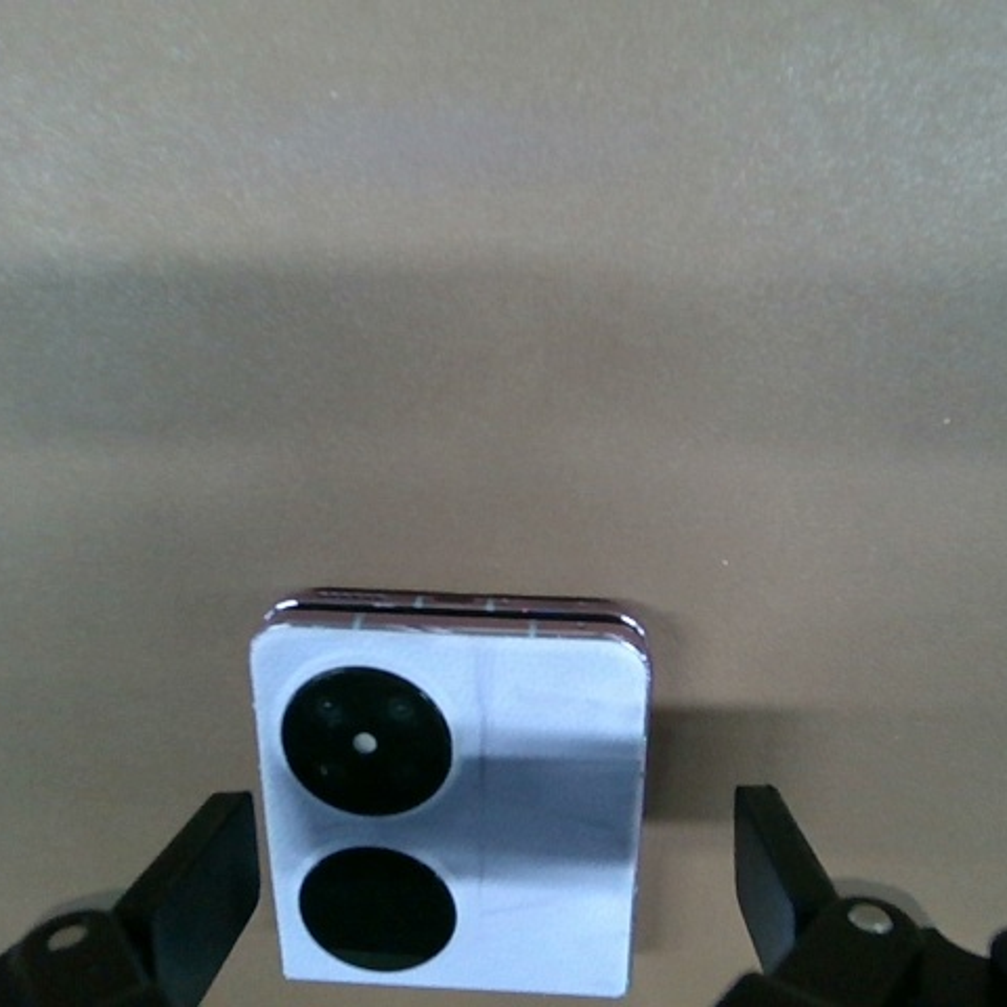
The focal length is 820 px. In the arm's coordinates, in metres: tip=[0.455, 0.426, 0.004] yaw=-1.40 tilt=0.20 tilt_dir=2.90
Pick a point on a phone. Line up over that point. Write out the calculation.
Phone: at (454, 739)
Where the gripper would land: (497, 802)
Gap right in the image ≈ -0.005 m
Gap up in the image ≈ 0.025 m
Image right, in the arm's axes = (cos(yaw), sin(yaw)) = (cos(-1.40), sin(-1.40)) = (0.170, -0.985)
Image up, in the arm's axes = (-sin(yaw), cos(yaw)) = (0.985, 0.170)
Move = gap right × image right + gap up × image up = -0.005 × (0.170, -0.985) + 0.025 × (0.985, 0.170) = (0.024, 0.009) m
Goal = tip + move = (0.455, 0.426) + (0.024, 0.009) = (0.479, 0.435) m
Distance to move = √(0.024² + 0.009²) = 0.026 m
Already lined up (within 0.02 m)? 0.026 ≥ 0.02, so no
